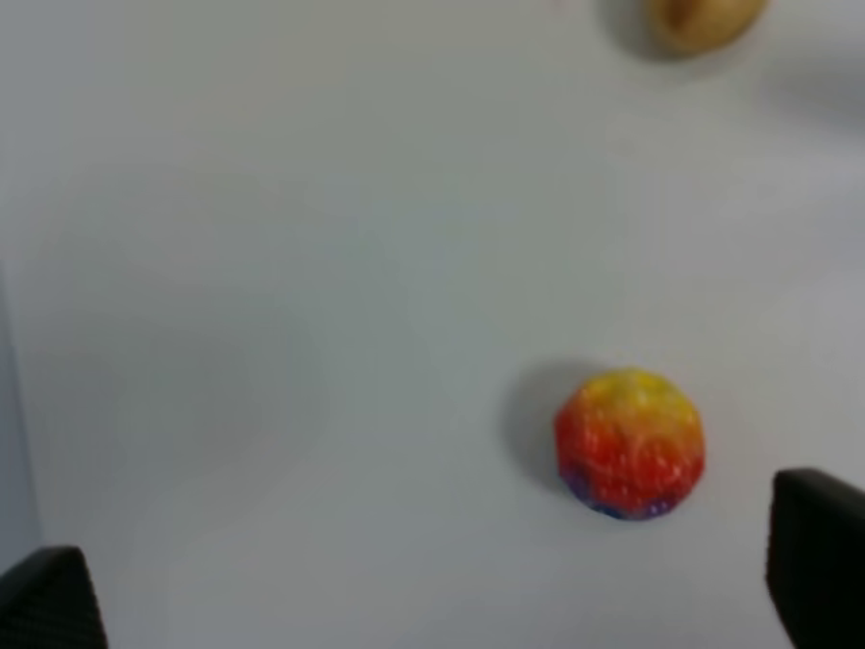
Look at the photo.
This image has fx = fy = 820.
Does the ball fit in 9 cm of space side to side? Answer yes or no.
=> Yes
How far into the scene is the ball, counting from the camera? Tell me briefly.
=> It's roughly 35.6 cm from the lens.
